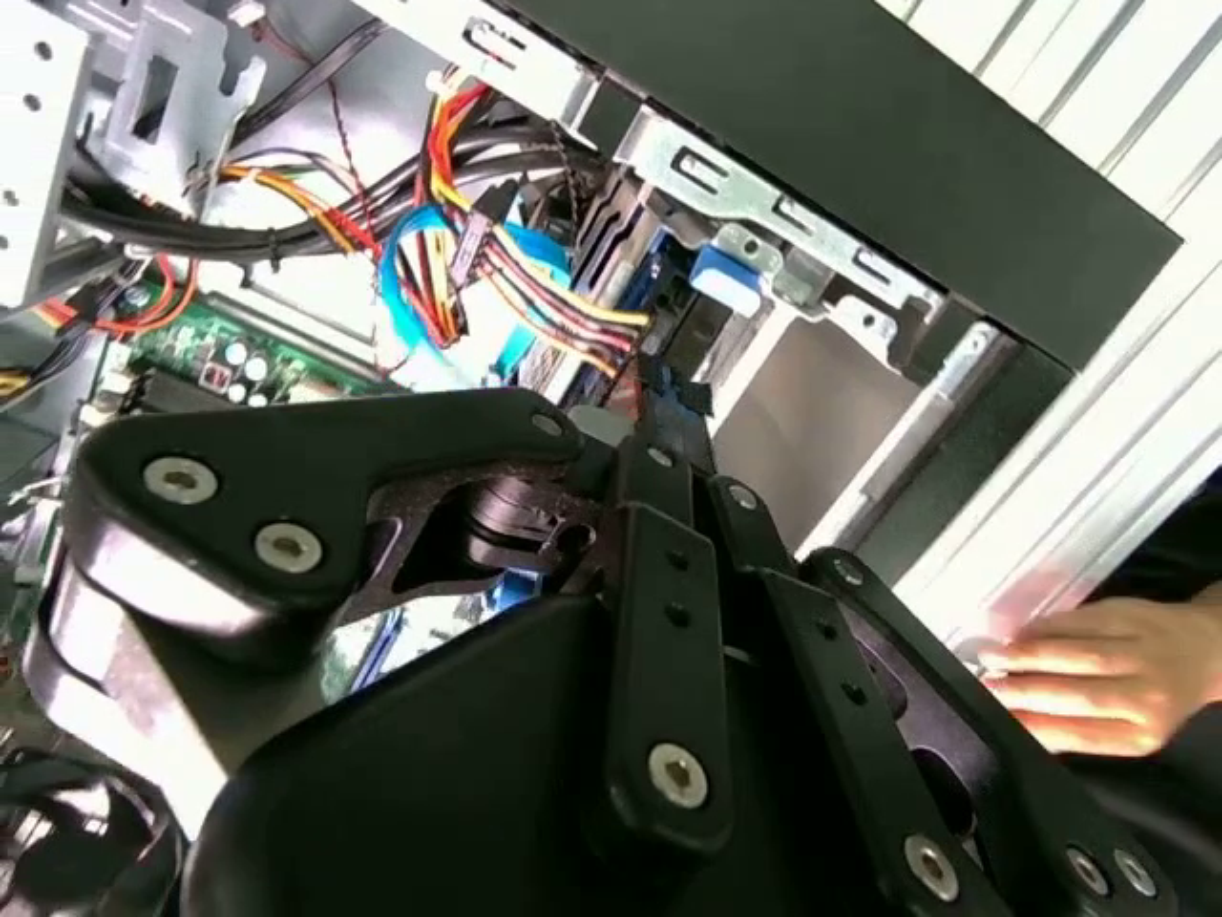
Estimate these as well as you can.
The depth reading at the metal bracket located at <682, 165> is 158 mm.
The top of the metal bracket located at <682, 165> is 167 mm above the table.
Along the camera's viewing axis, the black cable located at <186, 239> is 240 mm out.
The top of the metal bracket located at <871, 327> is 158 mm above the table.
